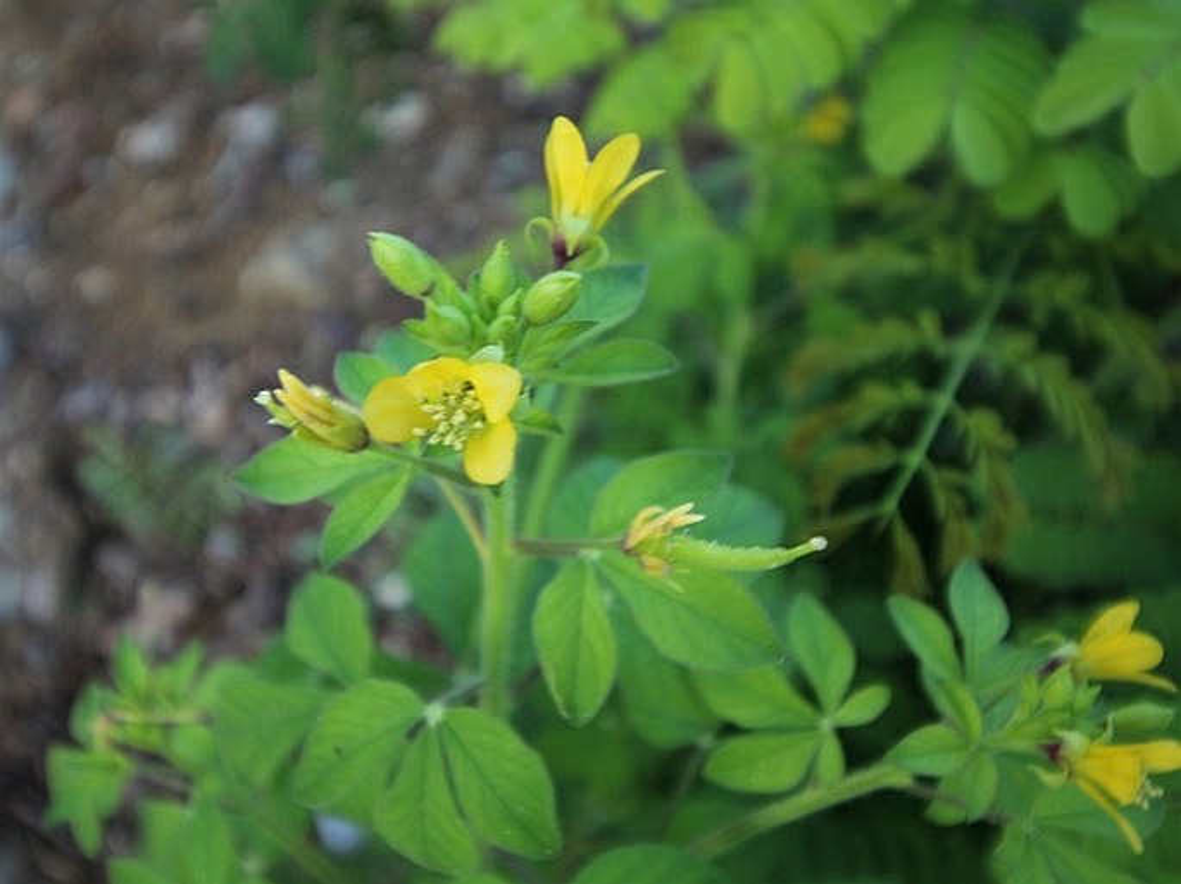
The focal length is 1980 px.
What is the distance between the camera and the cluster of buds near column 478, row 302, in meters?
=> 0.344 meters.
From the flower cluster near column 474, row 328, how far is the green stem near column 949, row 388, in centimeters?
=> 16.4 centimeters.
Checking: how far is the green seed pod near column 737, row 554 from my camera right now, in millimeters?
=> 331 millimeters.
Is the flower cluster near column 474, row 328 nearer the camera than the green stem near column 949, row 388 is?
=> Yes.
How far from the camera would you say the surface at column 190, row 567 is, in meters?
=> 0.648 meters.
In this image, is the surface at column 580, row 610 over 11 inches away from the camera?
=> Yes.
